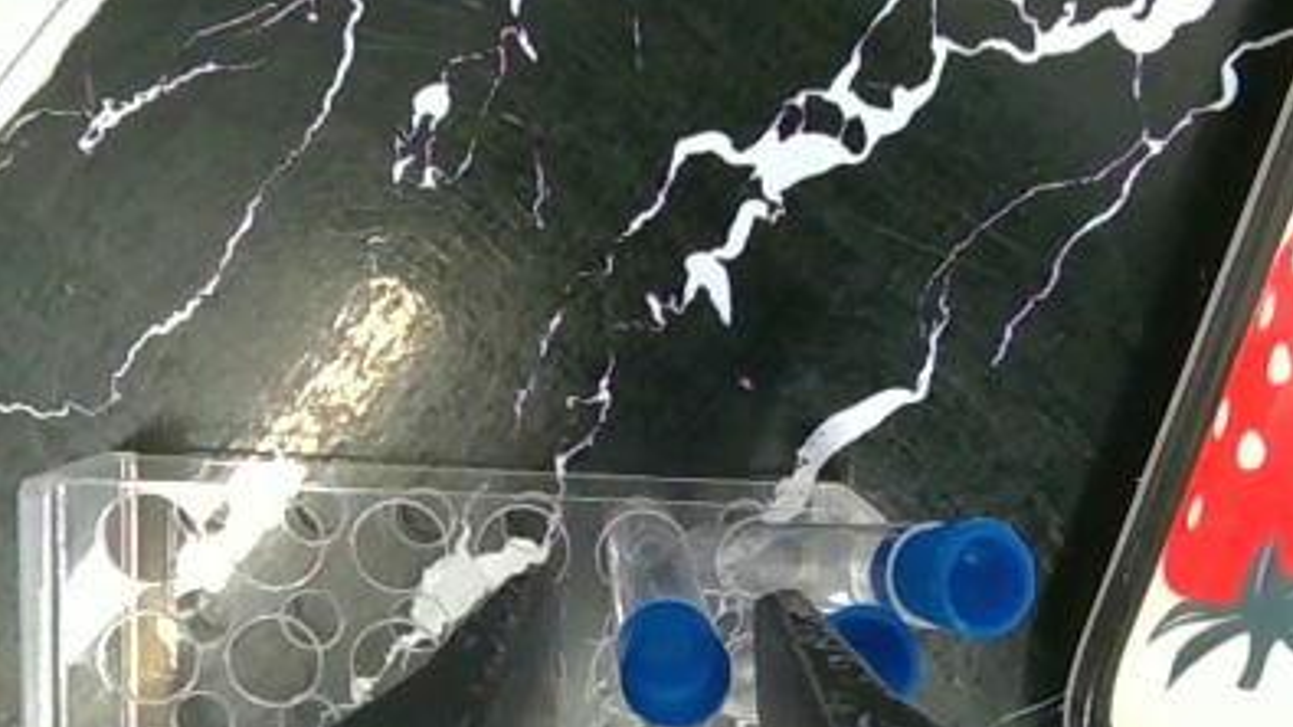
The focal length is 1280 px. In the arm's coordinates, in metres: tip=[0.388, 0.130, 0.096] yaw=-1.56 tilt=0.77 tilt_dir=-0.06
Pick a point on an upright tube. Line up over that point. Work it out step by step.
Upright tube: at (672, 659)
Going straight down, the gripper lands at: (659, 619)
Error right in the picture ≈ 0.001 m
Error up in the picture ≈ -0.003 m
Picture right, in the arm's axes = (cos(yaw), sin(yaw)) = (cos(-1.56), sin(-1.56)) = (0.011, -1.000)
Picture up, in the arm's axes = (-sin(yaw), cos(yaw)) = (1.000, 0.011)
Move = error right × picture right + error up × picture up = 0.001 × (0.011, -1.000) + (-0.003) × (1.000, 0.011) = (-0.003, -0.001) m
Goal = tip + move = (0.388, 0.130) + (-0.003, -0.001) = (0.385, 0.129) m
Length of the move = √((-0.003)² + (-0.001)²) = 0.003 m
Lined up to begin with (within 0.02 m)? 0.003 < 0.02, so yes
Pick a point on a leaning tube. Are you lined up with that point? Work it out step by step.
Leaning tube: at (888, 561)
Going straight down, the gripper lands at: (659, 619)
Error right in the picture ≈ 0.027 m
Error up in the picture ≈ 0.007 m
Picture right, in the arm's axes = (cos(yaw), sin(yaw)) = (cos(-1.56), sin(-1.56)) = (0.011, -1.000)
Picture up, in the arm's axes = (-sin(yaw), cos(yaw)) = (1.000, 0.011)
Move = error right × picture right + error up × picture up = 0.027 × (0.011, -1.000) + 0.007 × (1.000, 0.011) = (0.007, -0.027) m
Goal = tip + move = (0.388, 0.130) + (0.007, -0.027) = (0.395, 0.103) m
Length of the move = √(0.007² + (-0.027)²) = 0.028 m
Lined up (within 0.02 m)? 0.028 ≥ 0.02, so no
